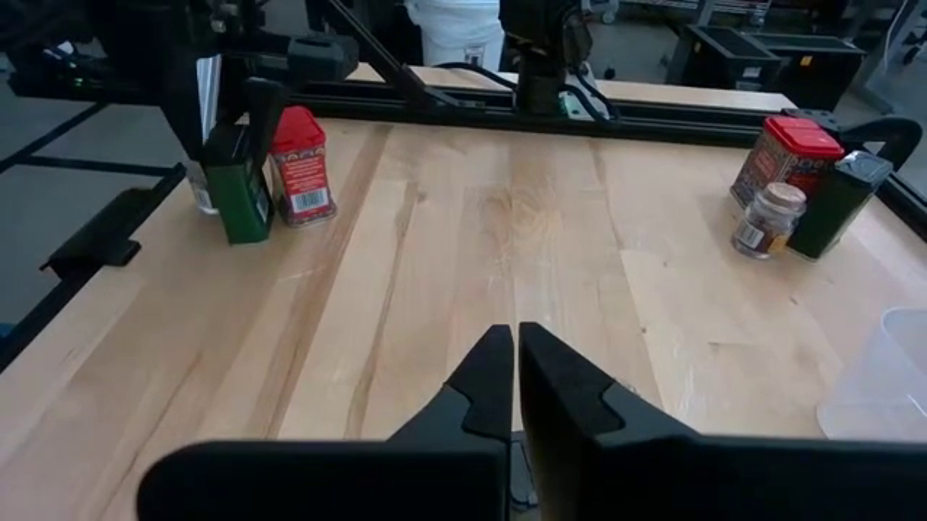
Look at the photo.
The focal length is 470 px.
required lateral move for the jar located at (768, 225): Right
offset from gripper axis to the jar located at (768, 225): 0.25 m to the right; 0.05 m down
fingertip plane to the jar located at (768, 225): 0.29 m
